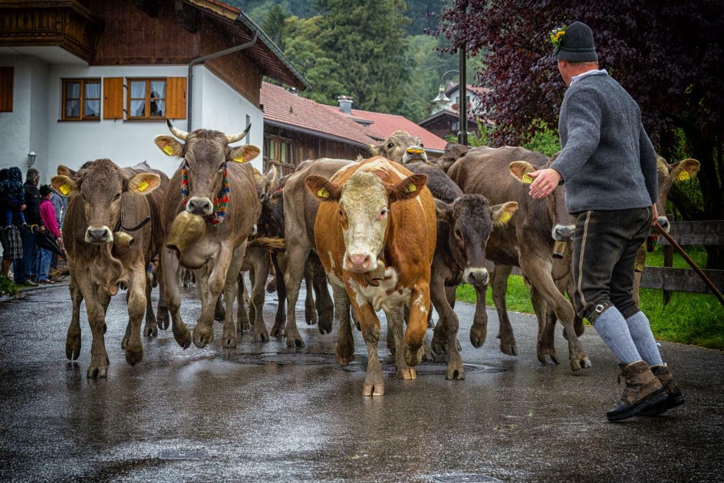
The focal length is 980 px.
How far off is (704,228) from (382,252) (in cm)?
653

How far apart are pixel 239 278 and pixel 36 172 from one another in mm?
8962

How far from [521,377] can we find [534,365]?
0.88 m

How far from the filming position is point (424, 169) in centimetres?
1026

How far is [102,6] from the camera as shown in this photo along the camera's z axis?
32.0m

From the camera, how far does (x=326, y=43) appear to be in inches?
3095

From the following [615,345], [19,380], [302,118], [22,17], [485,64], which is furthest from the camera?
[302,118]

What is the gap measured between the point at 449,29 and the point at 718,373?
10.9m

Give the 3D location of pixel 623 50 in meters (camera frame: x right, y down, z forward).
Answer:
(3.61, -2.65, 13.52)

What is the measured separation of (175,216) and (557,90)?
6820 millimetres

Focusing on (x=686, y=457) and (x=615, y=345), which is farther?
(x=615, y=345)

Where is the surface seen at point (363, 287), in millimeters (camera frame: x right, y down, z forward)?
(11, 358, 7539)

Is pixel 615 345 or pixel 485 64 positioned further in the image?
pixel 485 64

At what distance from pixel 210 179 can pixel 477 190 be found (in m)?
3.17

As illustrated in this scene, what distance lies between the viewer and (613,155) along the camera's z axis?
21.0ft

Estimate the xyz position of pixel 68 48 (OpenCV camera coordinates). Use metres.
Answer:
(-8.92, -5.87, 29.70)

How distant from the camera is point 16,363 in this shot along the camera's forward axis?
8.99 m

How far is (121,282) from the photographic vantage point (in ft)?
30.4

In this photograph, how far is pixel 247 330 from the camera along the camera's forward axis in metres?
12.6

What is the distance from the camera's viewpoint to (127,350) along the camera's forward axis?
332 inches

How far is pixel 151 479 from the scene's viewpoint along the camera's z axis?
15.0ft

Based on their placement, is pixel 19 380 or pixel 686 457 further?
pixel 19 380

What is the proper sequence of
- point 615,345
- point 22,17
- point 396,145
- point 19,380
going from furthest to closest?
point 22,17 → point 396,145 → point 19,380 → point 615,345
